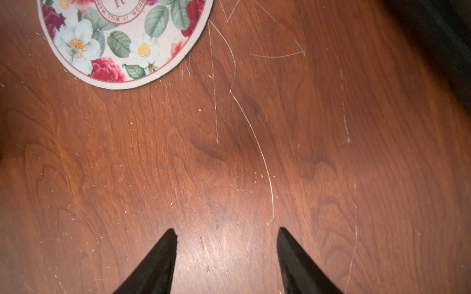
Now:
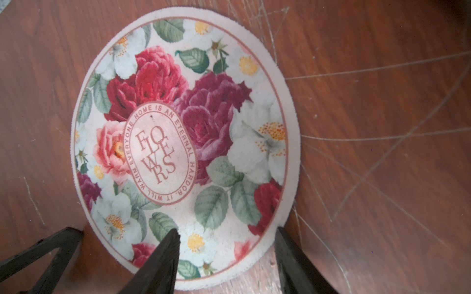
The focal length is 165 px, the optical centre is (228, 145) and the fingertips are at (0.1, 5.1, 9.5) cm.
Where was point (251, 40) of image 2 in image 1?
out of view
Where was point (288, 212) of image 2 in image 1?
[207, 18]
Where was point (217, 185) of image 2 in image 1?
[162, 4]
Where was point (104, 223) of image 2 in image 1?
[66, 47]
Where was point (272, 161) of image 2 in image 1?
out of view
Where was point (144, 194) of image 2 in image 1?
[104, 18]
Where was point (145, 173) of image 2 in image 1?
[106, 0]
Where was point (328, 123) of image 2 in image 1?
out of view
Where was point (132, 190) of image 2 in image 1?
[94, 16]
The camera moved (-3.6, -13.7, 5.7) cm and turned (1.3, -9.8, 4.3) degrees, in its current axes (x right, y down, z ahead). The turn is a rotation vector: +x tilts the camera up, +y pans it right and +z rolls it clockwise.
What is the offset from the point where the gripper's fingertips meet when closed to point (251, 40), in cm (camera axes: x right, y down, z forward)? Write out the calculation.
Match in image 1: out of view, so can't triangulate
Depth: about 9.7 cm
Right of the camera: about 1.4 cm
Down from the camera: about -5.7 cm
Offset = (right, down, depth) - fingertips = (1.4, -5.7, 9.7) - (0.1, 5.1, 9.5) = (1.3, -10.8, 0.2) cm
Between the fingers? no
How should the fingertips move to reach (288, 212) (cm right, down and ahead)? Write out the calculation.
Match in image 1: (207, 18)
Lens distortion: small, but non-square pixels can throw off triangulation
Depth: about 9.4 cm
Right of the camera: about 3.4 cm
Down from the camera: about 3.6 cm
Offset = (right, down, depth) - fingertips = (3.4, 3.6, 9.4) - (0.1, 5.1, 9.5) = (3.3, -1.5, -0.1) cm
Between the fingers? maybe
